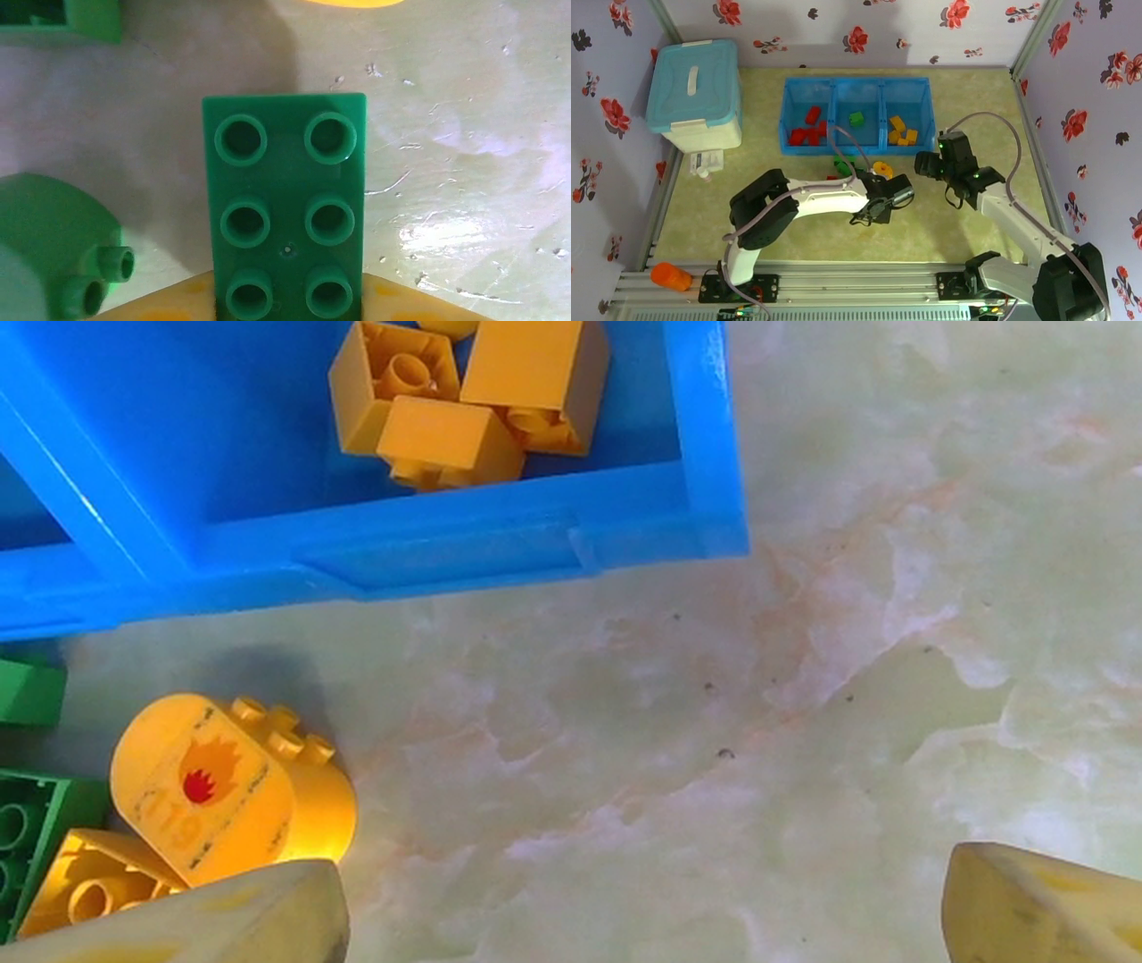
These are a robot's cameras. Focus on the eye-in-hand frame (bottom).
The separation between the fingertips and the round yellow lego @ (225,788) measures sixteen centimetres.
